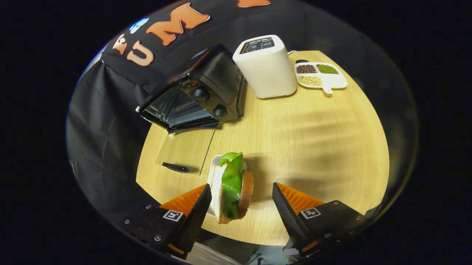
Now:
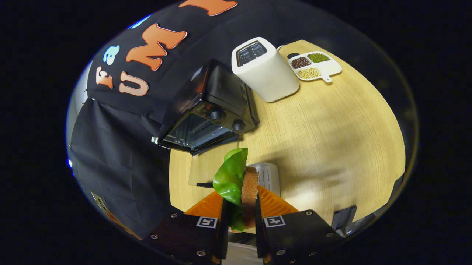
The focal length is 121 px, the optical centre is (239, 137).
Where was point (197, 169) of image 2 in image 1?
[169, 148]
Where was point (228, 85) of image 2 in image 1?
[224, 71]
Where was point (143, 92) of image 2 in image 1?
[147, 63]
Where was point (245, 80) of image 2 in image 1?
[243, 71]
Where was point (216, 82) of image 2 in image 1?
[214, 65]
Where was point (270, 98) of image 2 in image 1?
[261, 94]
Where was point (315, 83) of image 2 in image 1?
[314, 91]
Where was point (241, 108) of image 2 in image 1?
[229, 95]
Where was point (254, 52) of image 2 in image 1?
[262, 46]
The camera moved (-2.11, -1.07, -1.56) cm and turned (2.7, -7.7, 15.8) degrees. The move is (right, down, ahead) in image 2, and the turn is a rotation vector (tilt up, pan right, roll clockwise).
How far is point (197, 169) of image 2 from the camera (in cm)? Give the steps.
Match in image 1: (169, 148)
Lens distortion: too large to triangulate
Depth ≈ 47.3 cm
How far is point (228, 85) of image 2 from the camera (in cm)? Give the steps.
Match in image 1: (224, 71)
Lens distortion: too large to triangulate
Depth ≈ 28.5 cm
